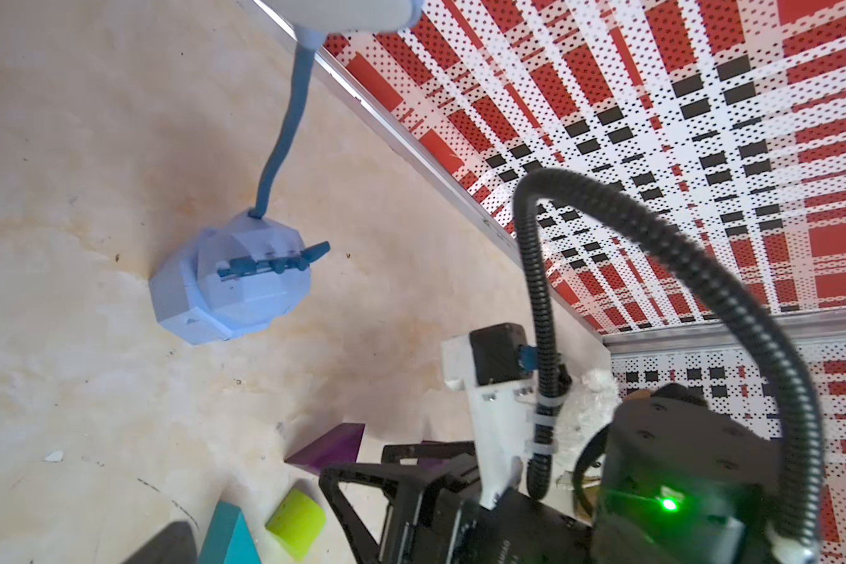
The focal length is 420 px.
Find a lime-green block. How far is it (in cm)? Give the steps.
Location: (298, 520)
Opposite edges: (276, 510), (316, 537)
Size in pixels = √((316 - 276)² + (537 - 510)²) = 48 px
Actual size ≈ 3.2 cm
Distance = focal length × actual size / size in pixels = 420 × 3.2 / 48 = 28.0 cm
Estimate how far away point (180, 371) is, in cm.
25.9
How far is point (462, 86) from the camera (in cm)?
44.2
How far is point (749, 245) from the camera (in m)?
0.566
